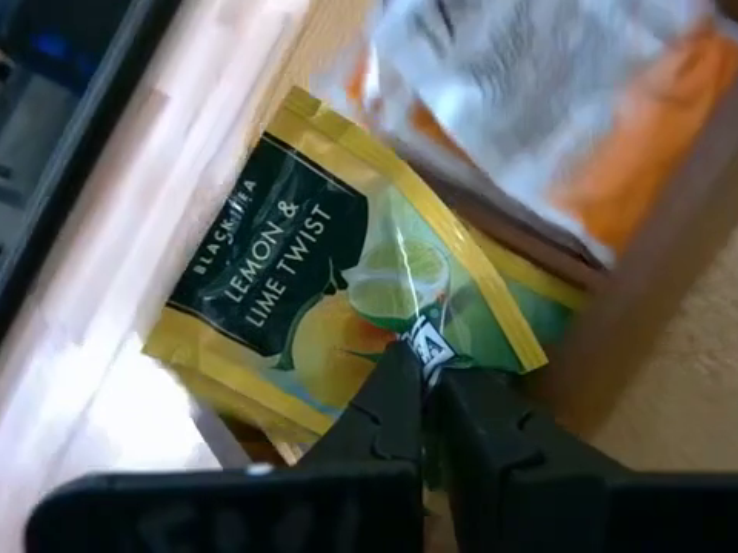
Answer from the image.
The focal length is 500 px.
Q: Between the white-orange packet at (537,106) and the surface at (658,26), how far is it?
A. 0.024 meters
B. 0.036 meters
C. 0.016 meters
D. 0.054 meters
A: B
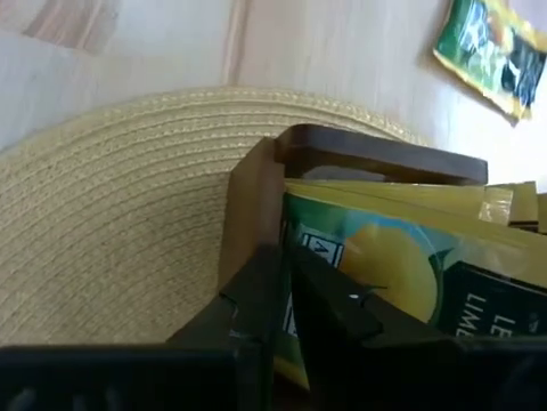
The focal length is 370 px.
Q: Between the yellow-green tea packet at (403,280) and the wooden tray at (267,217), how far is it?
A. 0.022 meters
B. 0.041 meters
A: B
